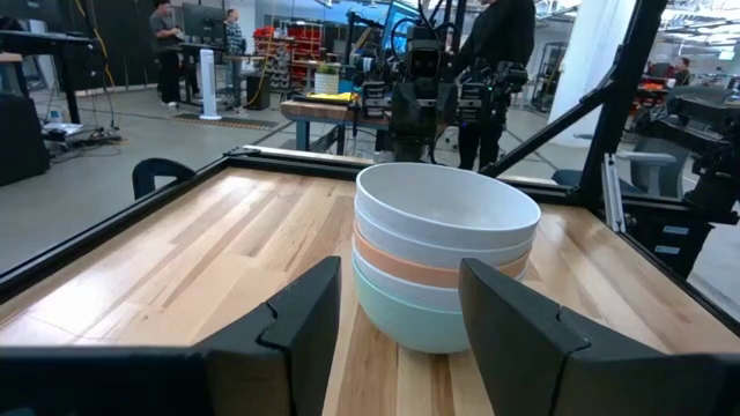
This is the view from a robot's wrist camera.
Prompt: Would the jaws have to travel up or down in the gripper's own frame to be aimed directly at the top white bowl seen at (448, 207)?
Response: Down

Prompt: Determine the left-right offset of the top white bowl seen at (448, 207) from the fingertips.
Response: 63mm to the right

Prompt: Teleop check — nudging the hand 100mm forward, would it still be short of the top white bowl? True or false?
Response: True

